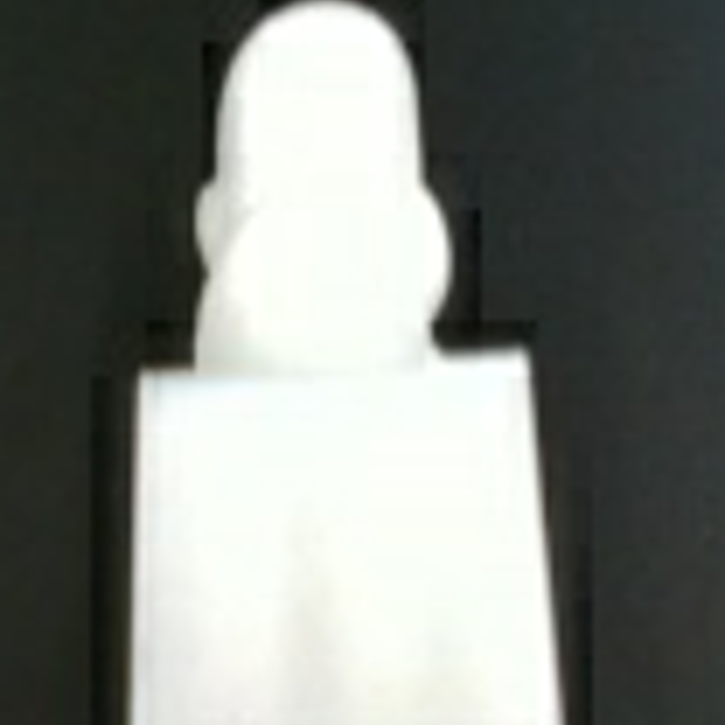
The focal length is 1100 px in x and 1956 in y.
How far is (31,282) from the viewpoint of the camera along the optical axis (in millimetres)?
122

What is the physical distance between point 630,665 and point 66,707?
0.056m

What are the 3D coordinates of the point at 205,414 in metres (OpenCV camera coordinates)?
(-0.012, 0.002, 0.080)

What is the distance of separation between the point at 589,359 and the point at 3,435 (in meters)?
0.064

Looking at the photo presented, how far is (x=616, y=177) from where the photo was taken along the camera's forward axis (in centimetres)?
12.9

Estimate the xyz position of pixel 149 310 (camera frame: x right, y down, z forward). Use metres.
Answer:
(-0.024, -0.003, 0.121)

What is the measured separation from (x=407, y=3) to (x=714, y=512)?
1.92 inches

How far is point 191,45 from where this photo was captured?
0.132m

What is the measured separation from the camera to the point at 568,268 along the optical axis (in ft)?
0.411

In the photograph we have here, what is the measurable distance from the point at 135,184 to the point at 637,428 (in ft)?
0.190

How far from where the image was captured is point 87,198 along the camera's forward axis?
125 millimetres

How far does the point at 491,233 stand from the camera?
0.126 m

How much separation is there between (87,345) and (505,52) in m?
0.053

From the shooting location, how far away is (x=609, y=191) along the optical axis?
0.421 ft

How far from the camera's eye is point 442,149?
0.425ft

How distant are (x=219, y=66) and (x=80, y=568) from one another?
0.039m

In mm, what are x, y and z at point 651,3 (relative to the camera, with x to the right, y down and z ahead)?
(35, -24, 137)

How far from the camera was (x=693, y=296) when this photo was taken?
4.91 inches
